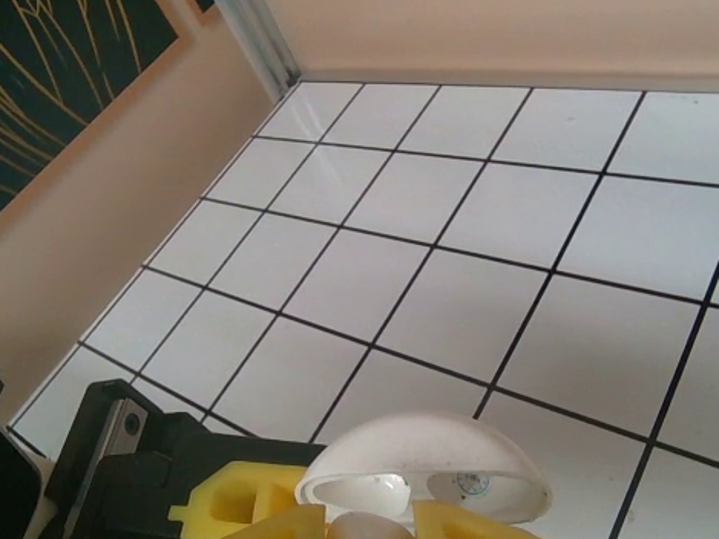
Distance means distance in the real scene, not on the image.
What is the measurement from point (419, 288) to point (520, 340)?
95mm

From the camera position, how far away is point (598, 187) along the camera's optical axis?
46.7 centimetres

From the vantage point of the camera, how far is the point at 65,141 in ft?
2.052

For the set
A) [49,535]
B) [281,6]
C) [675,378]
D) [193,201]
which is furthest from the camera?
[281,6]

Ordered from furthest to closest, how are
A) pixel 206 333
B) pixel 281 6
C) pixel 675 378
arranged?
1. pixel 281 6
2. pixel 206 333
3. pixel 675 378

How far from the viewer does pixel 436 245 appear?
0.494 metres

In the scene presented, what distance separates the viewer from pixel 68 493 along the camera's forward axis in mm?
139

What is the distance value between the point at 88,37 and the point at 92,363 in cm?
33.2

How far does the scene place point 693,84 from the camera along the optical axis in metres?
0.505

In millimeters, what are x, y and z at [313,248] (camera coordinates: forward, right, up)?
(548, -41, 18)

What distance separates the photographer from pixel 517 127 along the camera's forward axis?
549 millimetres

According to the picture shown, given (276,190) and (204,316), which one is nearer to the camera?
(204,316)

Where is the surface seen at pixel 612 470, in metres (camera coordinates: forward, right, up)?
(0.330, 0.141, -0.112)

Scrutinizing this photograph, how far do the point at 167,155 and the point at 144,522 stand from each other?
2.111 ft

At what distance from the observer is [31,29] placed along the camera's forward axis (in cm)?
58.6

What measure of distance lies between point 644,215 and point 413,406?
0.705 feet

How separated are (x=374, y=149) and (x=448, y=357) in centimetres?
26.6

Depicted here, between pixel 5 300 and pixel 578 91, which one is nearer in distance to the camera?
pixel 578 91

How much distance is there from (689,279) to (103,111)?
0.578 metres

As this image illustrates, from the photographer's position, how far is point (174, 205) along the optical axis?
0.691 metres

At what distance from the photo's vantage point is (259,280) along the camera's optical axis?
0.548m

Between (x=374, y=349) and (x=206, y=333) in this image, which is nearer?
(x=374, y=349)

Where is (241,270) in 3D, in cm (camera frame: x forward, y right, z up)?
(56.8, -11.0, -0.1)
